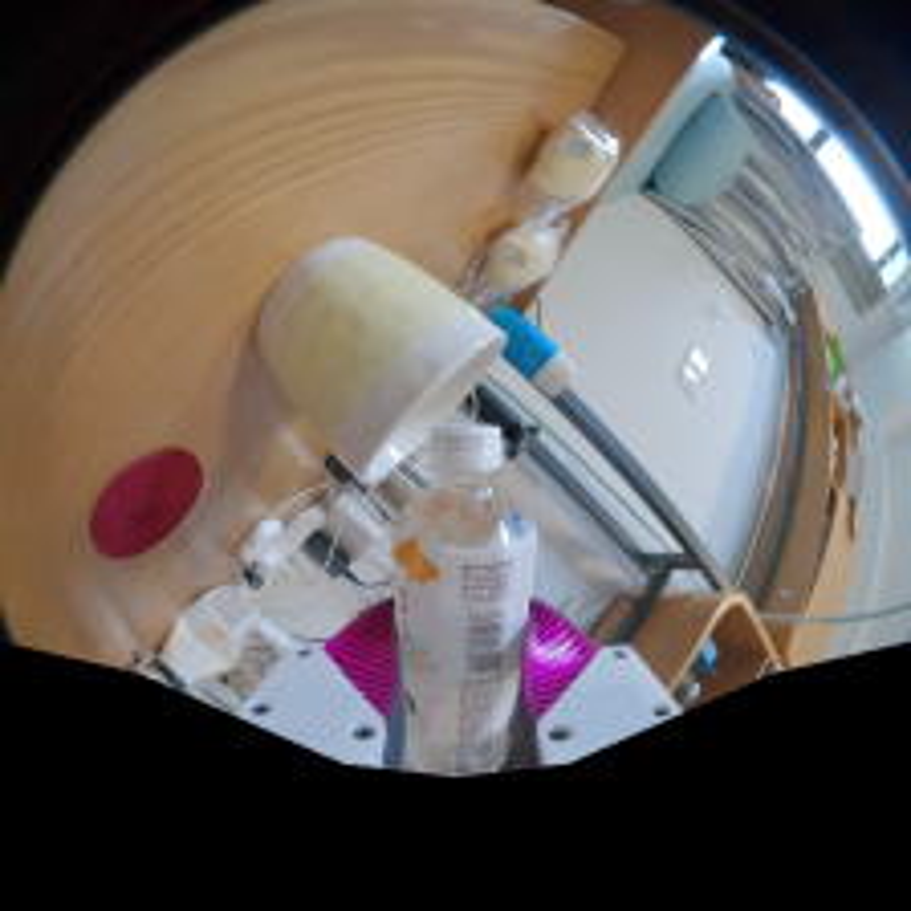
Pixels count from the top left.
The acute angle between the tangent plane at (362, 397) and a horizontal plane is 85 degrees.
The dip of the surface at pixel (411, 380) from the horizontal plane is 89 degrees.
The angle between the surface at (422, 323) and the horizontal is 87 degrees.
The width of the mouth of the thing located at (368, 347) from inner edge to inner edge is 0.084 meters.
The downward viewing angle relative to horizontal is 1 degree.
